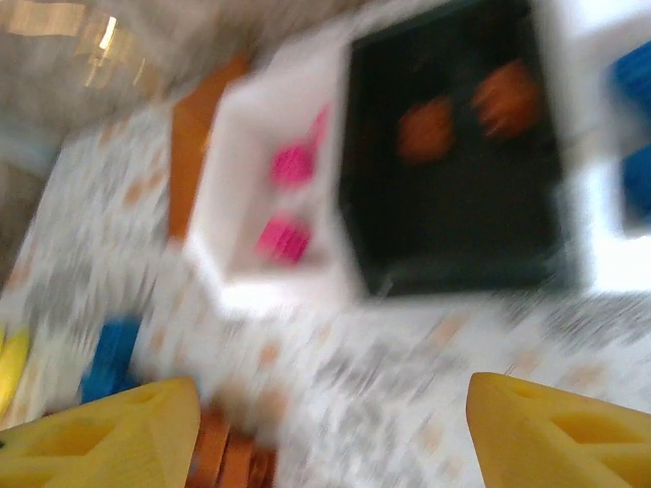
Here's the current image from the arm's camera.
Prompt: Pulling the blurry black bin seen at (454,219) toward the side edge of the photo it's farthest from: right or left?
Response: Left

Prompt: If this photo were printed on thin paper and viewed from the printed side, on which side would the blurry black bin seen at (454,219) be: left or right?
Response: Right

